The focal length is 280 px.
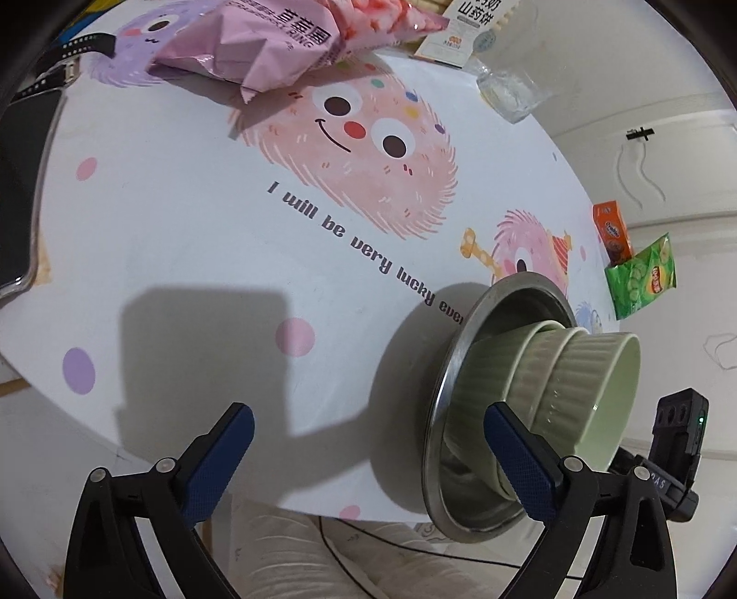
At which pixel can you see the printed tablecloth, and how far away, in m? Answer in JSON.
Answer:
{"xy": [184, 221], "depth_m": 0.115}

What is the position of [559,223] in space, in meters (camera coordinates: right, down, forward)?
(0.247, -0.131, 0.293)

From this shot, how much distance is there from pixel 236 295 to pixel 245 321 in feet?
0.046

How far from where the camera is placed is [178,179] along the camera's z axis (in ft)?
0.366

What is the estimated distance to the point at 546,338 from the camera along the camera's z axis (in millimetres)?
130

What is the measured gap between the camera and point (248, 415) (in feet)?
0.330

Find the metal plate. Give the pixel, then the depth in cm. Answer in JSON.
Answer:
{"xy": [449, 382], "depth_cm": 11.9}

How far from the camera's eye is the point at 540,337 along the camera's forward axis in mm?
134

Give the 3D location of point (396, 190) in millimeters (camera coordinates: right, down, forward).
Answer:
(18, -89, 174)

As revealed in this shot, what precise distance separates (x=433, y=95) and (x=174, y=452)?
0.335 m

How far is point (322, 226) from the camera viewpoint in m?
0.150

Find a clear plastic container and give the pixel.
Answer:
[511, 92]

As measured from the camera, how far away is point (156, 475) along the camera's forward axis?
5.5 centimetres

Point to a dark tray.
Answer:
(18,184)

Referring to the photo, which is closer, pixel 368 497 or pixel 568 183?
pixel 368 497

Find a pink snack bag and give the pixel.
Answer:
(248,50)

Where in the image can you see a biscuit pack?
(465, 27)

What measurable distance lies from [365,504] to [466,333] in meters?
0.129

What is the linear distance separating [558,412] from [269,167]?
19.2 centimetres

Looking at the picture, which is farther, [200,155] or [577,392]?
[200,155]

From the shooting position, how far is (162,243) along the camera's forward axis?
0.361 feet

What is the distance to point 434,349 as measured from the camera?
0.607 ft

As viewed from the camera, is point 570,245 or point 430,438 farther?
point 570,245
